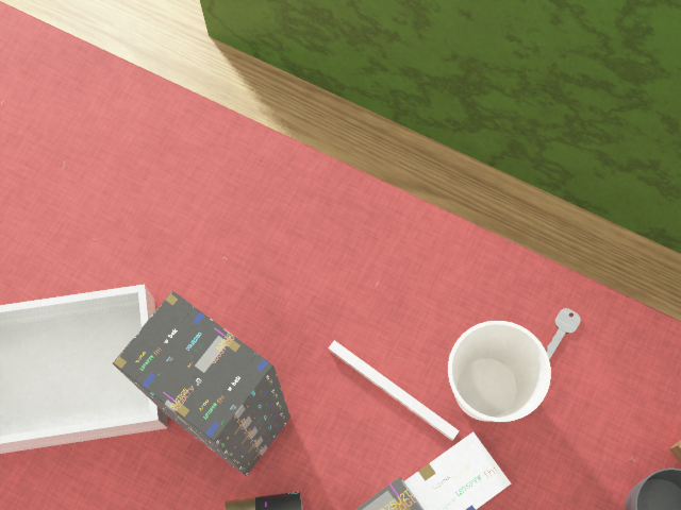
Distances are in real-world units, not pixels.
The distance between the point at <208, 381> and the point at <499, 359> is 31.3 centimetres.
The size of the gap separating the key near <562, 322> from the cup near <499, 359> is 2.5 centimetres.
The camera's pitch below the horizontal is 73 deg.
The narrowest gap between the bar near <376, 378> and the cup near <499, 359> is 1.6 centimetres.
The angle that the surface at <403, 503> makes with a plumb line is 67 deg.
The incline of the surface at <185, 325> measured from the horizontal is 0 deg.
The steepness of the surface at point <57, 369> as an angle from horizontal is 0 deg.
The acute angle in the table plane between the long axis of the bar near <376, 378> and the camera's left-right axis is 37 deg.
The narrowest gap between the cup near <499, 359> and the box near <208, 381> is 12.8 centimetres.
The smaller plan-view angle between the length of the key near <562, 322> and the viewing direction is 34 deg.
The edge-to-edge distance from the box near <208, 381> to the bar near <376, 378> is 6.5 centimetres.
